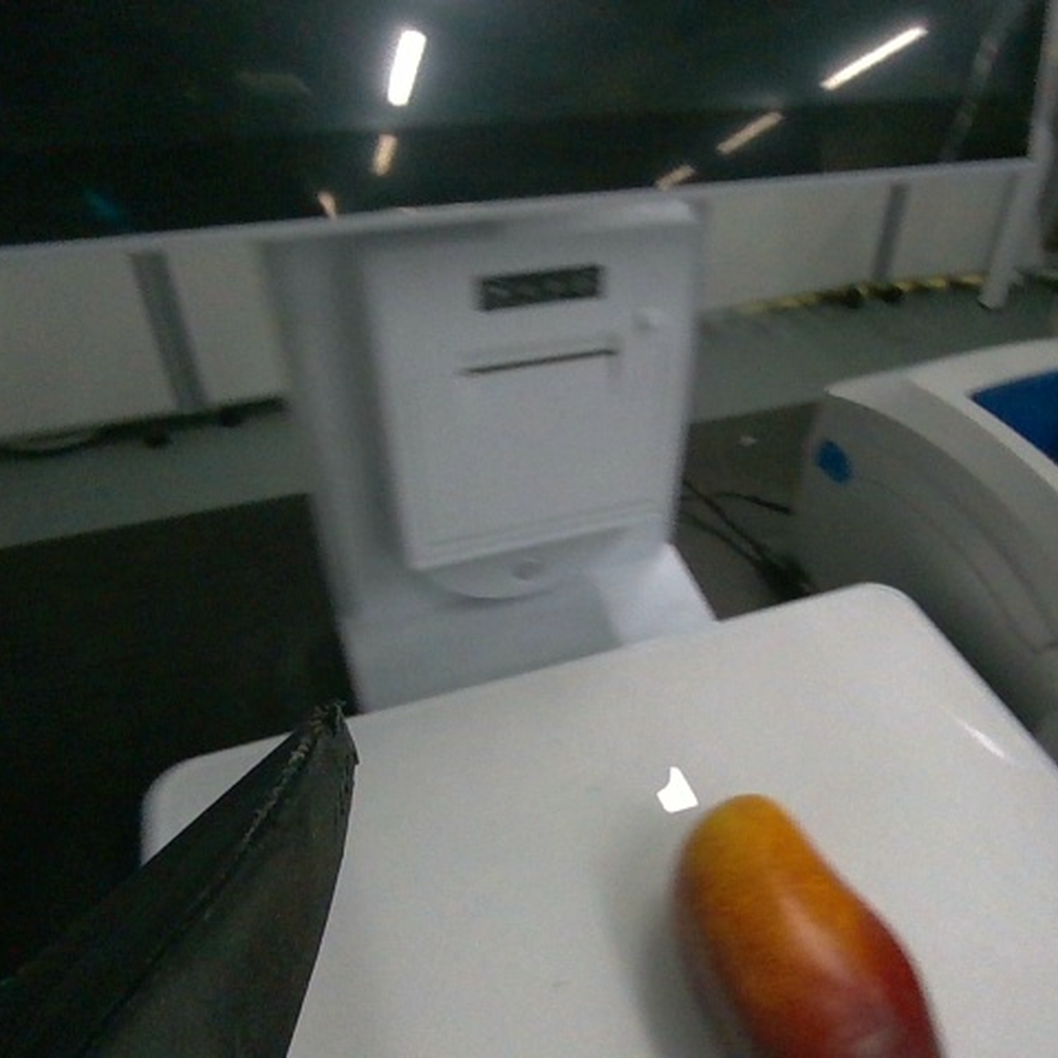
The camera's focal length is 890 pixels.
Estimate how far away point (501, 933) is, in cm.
30.2
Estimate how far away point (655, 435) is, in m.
0.379
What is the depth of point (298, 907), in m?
0.085
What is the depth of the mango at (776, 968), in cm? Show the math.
Real size: about 5.3 cm
Edges: (725, 1005), (867, 903)
Apparent size = sqrt((867 - 725)^2 + (1005 - 903)^2) = 175 px
Depth = focal length * real size / apparent size = 890 * 5.3 / 175 = 27.0 cm
